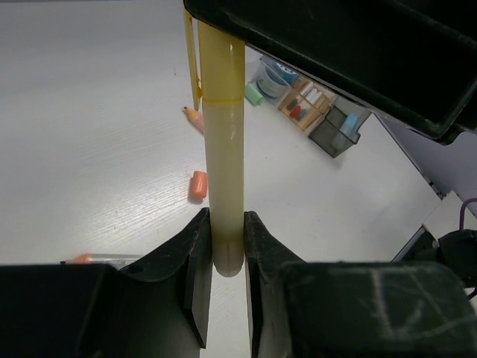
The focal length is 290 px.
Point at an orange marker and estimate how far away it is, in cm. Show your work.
Location: (199, 179)
Opposite edges: (197, 199), (200, 172)
Size in pixels = sqrt((200 - 197)^2 + (199 - 172)^2) = 27 px
True size ≈ 4.2 cm
Depth = focal length * true size / size in pixels = 290 * 4.2 / 27 = 45.1 cm
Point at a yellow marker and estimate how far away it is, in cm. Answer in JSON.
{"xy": [222, 51], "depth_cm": 8.5}
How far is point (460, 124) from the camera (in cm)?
8.0
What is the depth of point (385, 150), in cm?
69.6
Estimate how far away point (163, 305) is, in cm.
5.2
